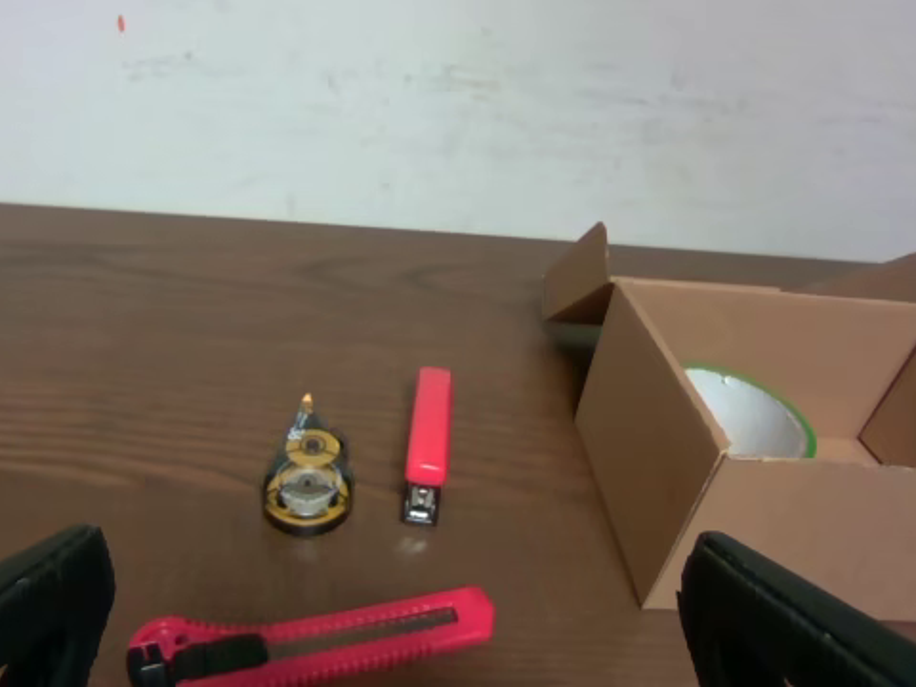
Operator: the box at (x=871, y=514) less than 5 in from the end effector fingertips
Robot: No
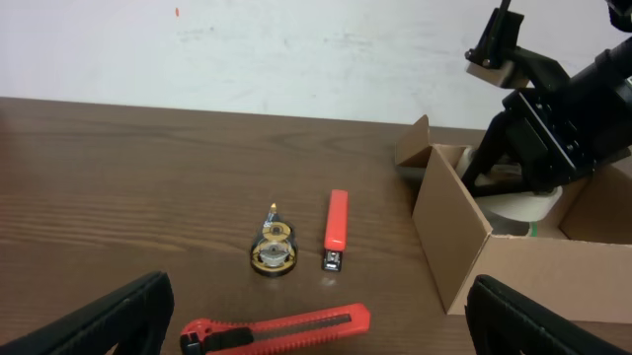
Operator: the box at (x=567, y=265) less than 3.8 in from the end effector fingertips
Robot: No
